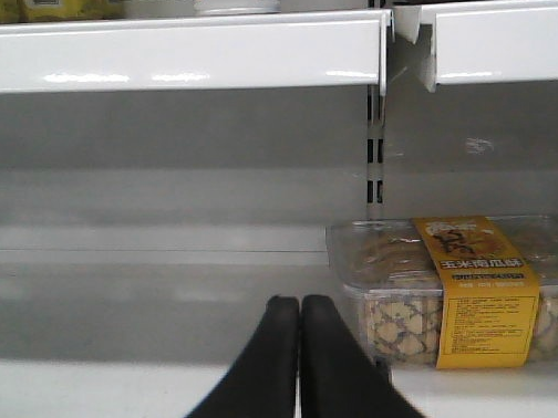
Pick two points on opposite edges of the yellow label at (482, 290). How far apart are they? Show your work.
Real size ≈ 14.6 cm
Endpoints: (470, 217), (495, 366)
Size in the image = √((495 - 470)² + (366 - 217)²) = 151 px
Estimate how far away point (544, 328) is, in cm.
44.2
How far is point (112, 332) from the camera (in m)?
0.561
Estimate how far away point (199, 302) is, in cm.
60.9
